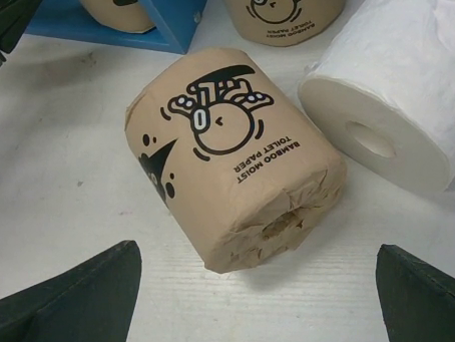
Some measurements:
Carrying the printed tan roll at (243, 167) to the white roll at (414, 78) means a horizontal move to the right in the frame.
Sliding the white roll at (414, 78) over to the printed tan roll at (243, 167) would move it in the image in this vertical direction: down.
